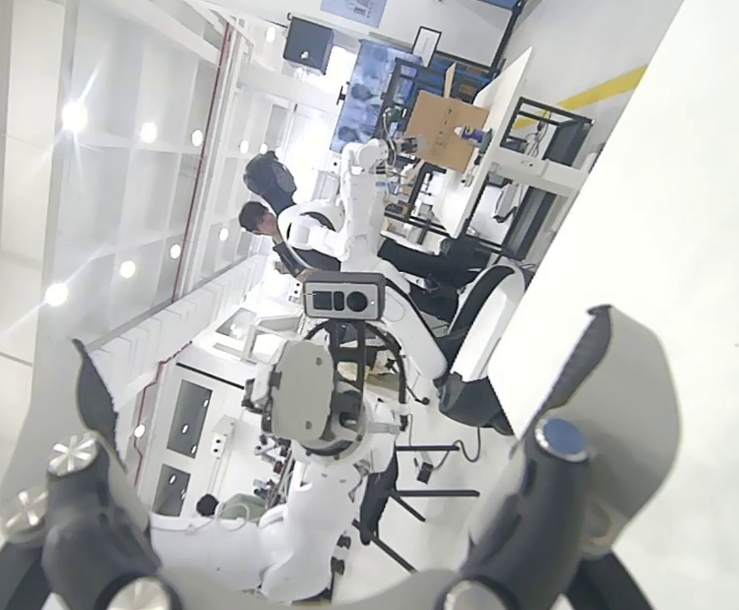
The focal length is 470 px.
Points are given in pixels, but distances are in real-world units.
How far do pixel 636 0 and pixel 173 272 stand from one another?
16.643 feet

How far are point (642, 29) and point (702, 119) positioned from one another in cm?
206.9

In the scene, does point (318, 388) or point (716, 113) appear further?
point (716, 113)

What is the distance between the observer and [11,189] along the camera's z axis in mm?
2816

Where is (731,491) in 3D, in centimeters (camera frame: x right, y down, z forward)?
(20.0, 10.4, 26.7)

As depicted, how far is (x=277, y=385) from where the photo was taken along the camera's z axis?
0.880 feet

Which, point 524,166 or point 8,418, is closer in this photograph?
point 524,166

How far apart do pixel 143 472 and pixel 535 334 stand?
590.9cm

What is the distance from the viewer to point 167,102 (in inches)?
174.73

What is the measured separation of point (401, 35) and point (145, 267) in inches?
145.95

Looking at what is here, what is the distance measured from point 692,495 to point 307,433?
0.774ft

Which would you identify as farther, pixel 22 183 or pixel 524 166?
pixel 22 183

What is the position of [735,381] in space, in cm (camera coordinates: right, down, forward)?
(21.9, 4.7, 29.1)

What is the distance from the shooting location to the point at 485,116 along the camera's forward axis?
1667 millimetres

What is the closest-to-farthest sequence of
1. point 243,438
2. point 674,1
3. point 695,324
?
1. point 695,324
2. point 674,1
3. point 243,438

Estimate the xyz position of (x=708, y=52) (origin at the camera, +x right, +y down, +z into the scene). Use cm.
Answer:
(30.5, -22.8, 44.6)

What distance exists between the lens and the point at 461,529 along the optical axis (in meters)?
2.191

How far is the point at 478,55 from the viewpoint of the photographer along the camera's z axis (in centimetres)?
466.9

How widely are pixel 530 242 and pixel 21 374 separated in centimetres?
380.8

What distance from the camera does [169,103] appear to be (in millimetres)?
4456

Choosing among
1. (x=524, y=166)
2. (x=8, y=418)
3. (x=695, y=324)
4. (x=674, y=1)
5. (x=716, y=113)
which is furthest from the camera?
(x=8, y=418)

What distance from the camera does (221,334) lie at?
18.709ft

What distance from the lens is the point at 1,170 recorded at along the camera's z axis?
9.065 feet
